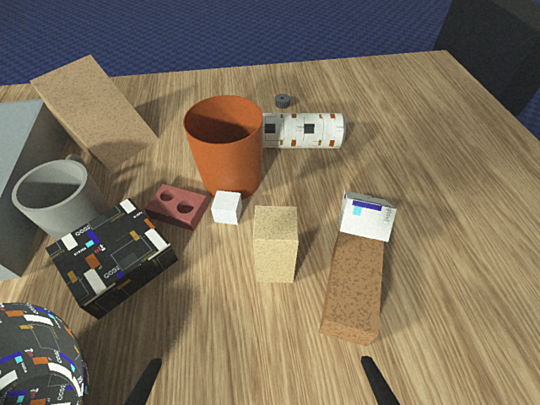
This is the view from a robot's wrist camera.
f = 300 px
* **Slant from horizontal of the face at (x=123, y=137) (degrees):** 43
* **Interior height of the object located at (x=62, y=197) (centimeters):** 6.6
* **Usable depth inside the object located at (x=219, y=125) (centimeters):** 10.5
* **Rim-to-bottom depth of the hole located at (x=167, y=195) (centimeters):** 1.0
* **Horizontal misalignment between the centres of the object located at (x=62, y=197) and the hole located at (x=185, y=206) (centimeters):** 14.4
